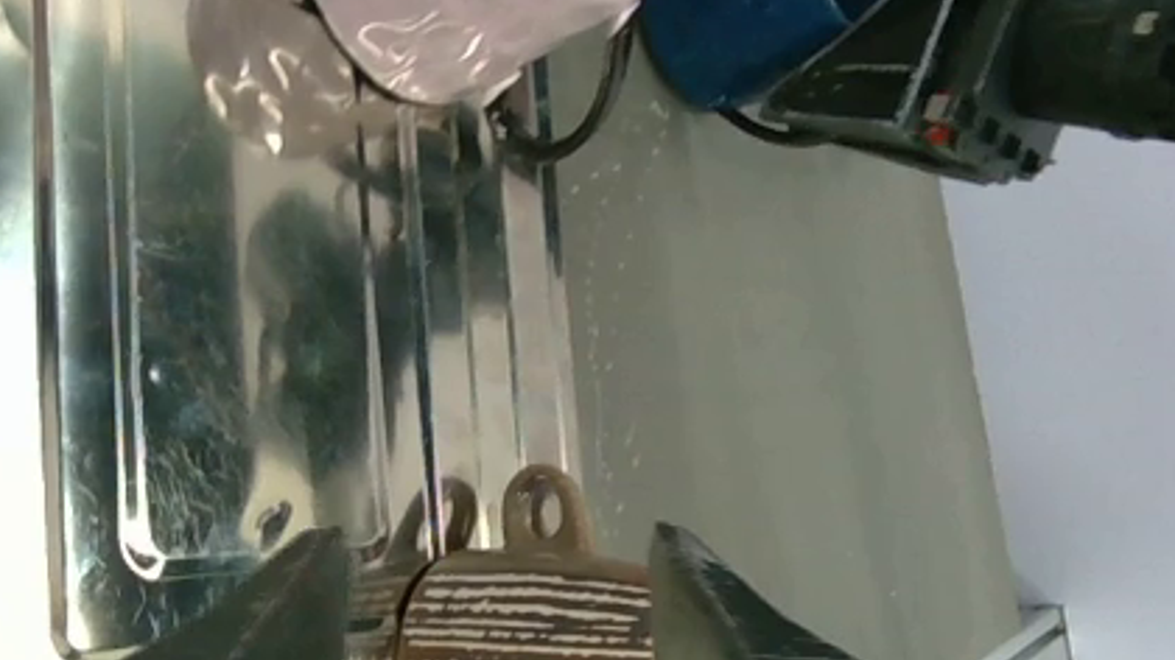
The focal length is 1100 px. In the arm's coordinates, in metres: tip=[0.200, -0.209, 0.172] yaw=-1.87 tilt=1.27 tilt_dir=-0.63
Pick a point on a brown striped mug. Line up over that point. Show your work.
Brown striped mug: at (530, 644)
Spot straight below the gripper: (18, 615)
Offset right in the image ~ 0.126 m
Offset up in the image ~ -0.004 m
Image right, in the arm's axes = (cos(yaw), sin(yaw)) = (cos(-1.87), sin(-1.87)) = (-0.295, -0.956)
Image up, in the arm's axes = (-sin(yaw), cos(yaw)) = (0.956, -0.295)
Move = offset right * image right + offset up * image up = 0.126 * (-0.295, -0.956) + (-0.004) * (0.956, -0.295) = (-0.041, -0.119) m
Target = tip + move = (0.200, -0.209) + (-0.041, -0.119) = (0.159, -0.328) m
Length of the move = sqrt((-0.041)**2 + (-0.119)**2) = 0.126 m
Lined up already (within 0.02 m)? 0.126 >= 0.02, so no
